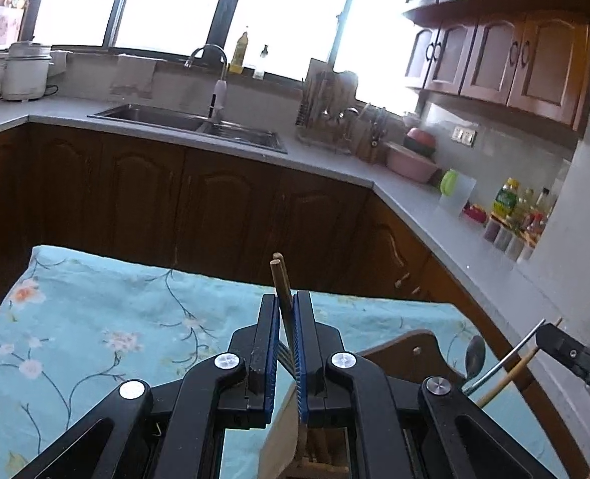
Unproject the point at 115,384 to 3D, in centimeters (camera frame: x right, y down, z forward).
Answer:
(-18.1, 15.1, 25.3)

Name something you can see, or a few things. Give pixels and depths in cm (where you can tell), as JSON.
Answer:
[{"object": "wooden chopstick", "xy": [280, 283]}, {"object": "grey counter", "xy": [337, 165], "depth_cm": 123.4}, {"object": "wooden utensil holder", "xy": [292, 461], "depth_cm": 14.6}, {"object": "dark wooden cutting board", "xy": [412, 348], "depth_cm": 18.7}, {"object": "bench", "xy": [107, 325], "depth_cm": 31.1}, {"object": "metal spoon", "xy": [477, 358], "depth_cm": 20.8}]

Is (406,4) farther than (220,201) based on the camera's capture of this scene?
Yes

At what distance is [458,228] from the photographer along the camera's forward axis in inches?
37.22

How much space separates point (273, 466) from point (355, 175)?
3.578ft

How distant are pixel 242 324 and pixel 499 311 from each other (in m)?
0.50

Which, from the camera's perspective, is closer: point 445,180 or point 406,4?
point 445,180

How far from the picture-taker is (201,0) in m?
1.28

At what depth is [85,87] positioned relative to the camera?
1226 mm

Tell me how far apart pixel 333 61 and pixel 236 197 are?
1.06 m

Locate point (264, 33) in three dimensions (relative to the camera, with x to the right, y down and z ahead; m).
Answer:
(-0.159, -1.128, 1.425)

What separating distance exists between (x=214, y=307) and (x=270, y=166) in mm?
765

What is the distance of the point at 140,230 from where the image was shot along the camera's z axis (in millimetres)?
1112

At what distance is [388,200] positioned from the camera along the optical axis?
1030 millimetres

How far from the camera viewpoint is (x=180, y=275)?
43.5 cm

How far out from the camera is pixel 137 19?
1253mm

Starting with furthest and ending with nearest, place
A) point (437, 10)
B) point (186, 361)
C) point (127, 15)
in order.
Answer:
point (127, 15)
point (437, 10)
point (186, 361)

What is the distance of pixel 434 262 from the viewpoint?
0.76 m
